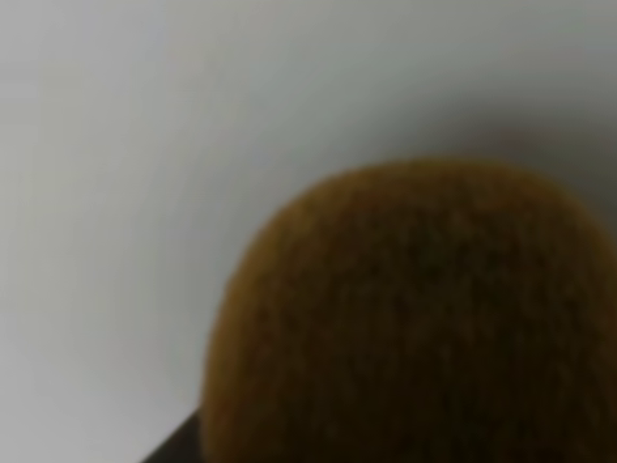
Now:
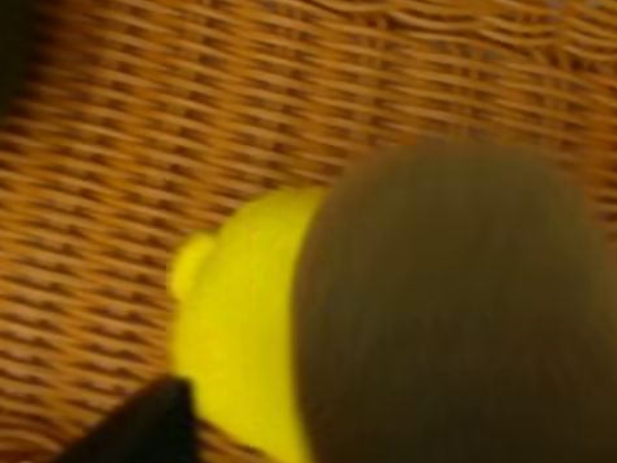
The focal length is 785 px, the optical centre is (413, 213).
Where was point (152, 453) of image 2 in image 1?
on the gripper
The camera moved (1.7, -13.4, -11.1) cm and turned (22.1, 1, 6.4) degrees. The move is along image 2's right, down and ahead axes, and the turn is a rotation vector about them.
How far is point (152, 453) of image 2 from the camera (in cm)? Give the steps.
In image 1: it moves with the camera, so can't triangulate
Depth ≈ 10.2 cm
